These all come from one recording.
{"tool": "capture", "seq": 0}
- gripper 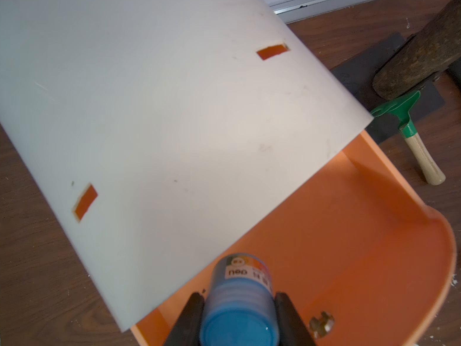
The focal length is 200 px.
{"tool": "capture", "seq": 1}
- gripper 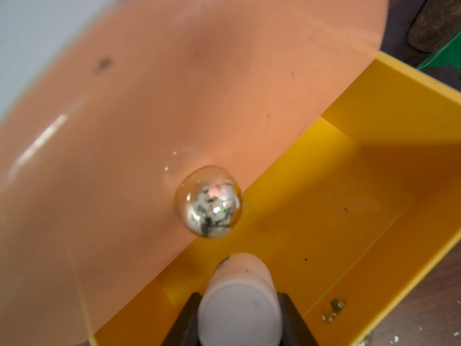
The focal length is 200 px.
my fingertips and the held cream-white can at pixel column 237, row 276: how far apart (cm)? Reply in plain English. Estimated at 2.6 cm.
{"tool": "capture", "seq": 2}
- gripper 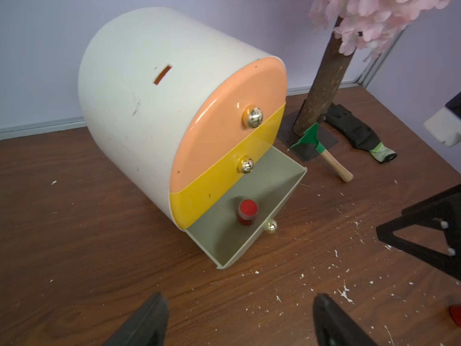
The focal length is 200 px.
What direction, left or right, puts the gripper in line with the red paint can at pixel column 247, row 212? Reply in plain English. Right, I think.
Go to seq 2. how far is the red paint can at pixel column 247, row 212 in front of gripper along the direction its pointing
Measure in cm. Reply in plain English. About 21.7 cm along the axis.
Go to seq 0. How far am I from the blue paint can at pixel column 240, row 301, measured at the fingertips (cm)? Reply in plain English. I estimate 2.0 cm.
